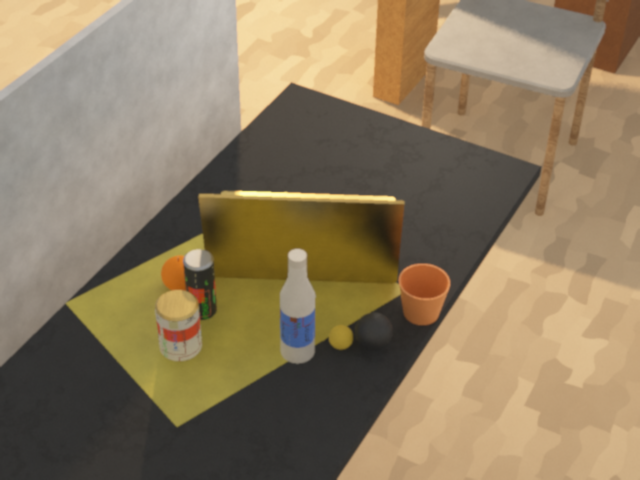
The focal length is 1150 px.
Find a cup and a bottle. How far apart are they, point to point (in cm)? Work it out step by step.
Cup: pixel (423, 288), depth: about 211.4 cm
Bottle: pixel (297, 311), depth: about 192.5 cm
Offset across the image: about 23.0 cm
Depth offset = 211.4 - 192.5 = 18.9 cm
Straight-line distance = sqrt(offset across the image^2 + depth offset^2) = sqrt(23.0^2 + 18.9^2) = 29.8 cm
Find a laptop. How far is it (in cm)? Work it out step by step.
Pixel: (307, 225)
Edges: (203, 233), (400, 240)
Apparent size = sqrt((400 - 203)^2 + (240 - 233)^2) = 197 px
Physical size: about 35.5 cm
Distance from the camera = focal length * physical size / apparent size = 1150 * 35.5 / 197 = 207.2 cm
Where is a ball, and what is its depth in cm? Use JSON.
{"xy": [340, 337], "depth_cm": 201.0}
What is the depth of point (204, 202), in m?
2.003
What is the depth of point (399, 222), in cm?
202.4
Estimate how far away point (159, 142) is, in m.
2.515
